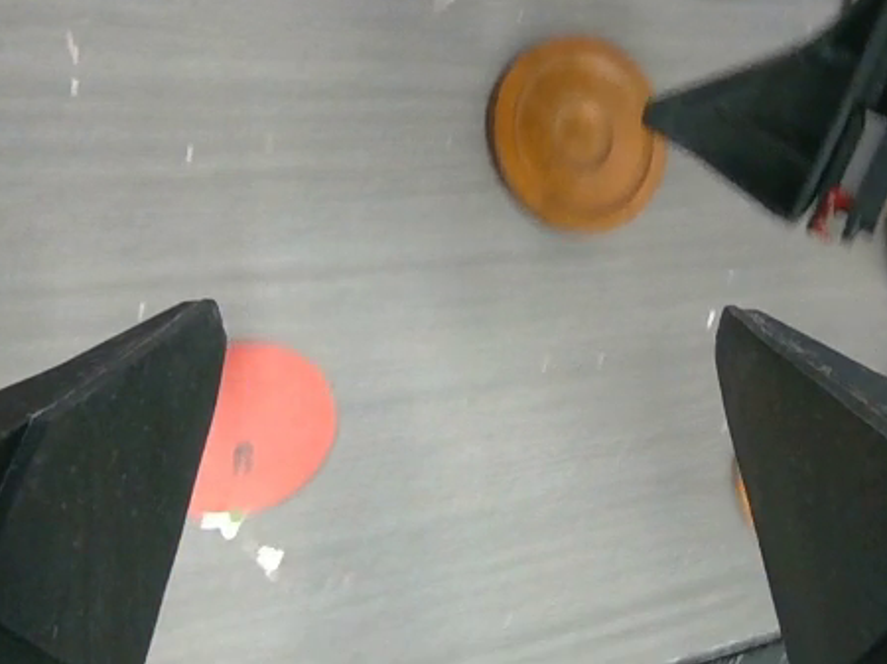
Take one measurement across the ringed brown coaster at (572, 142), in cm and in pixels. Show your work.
Actual size ≈ 10.9 cm
Edges: (552, 39), (597, 231)
Size in the image = sqrt((597 - 552)^2 + (231 - 39)^2) = 197 px
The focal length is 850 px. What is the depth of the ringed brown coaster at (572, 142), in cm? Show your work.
Distance from the camera = focal length * actual size / size in the image = 850 * 10.9 / 197 = 47.0 cm
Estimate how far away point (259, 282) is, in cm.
39.9
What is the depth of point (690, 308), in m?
0.503
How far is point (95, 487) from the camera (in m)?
0.099
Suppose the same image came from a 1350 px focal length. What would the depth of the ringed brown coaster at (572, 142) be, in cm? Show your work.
Distance from the camera = focal length * actual size / size in the image = 1350 * 10.9 / 197 = 74.7 cm
